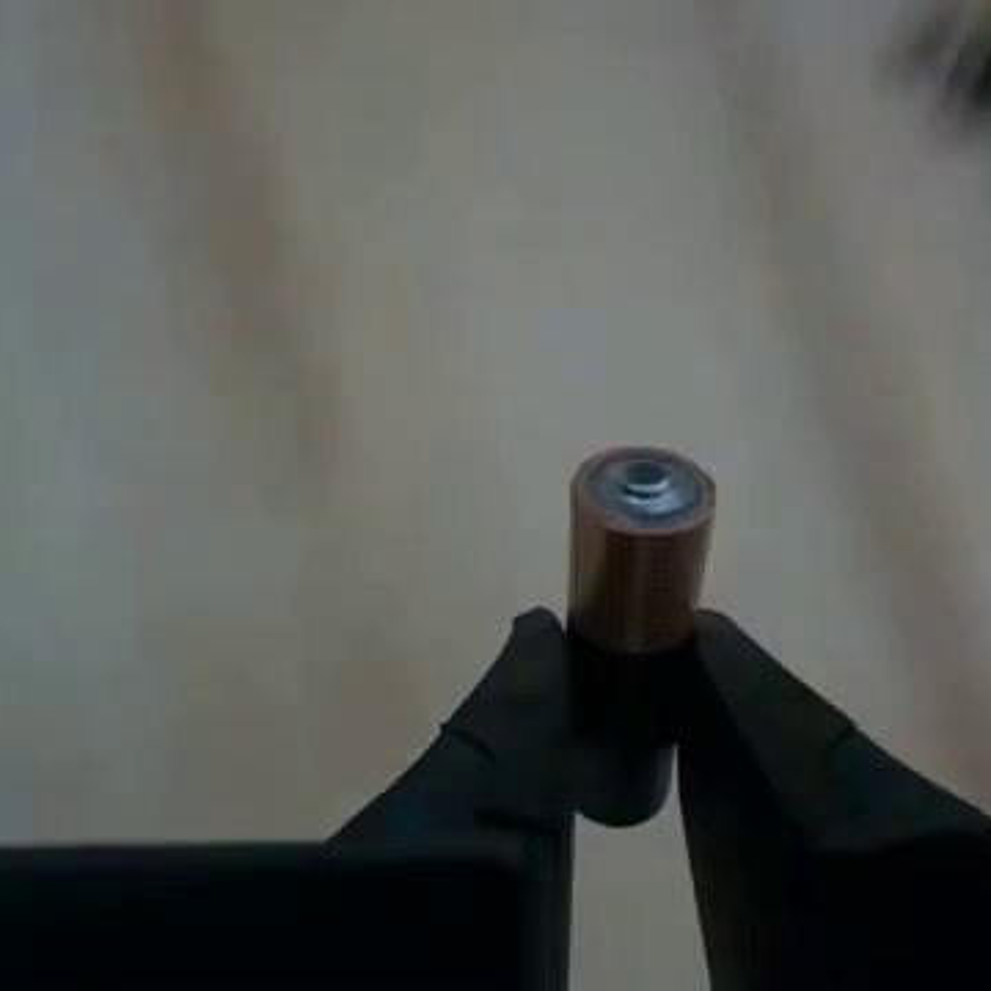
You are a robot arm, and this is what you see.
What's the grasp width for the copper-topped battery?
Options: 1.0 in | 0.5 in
0.5 in
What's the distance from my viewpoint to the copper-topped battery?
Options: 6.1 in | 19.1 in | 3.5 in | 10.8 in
3.5 in
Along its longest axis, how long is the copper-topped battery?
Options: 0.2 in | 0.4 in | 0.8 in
0.8 in
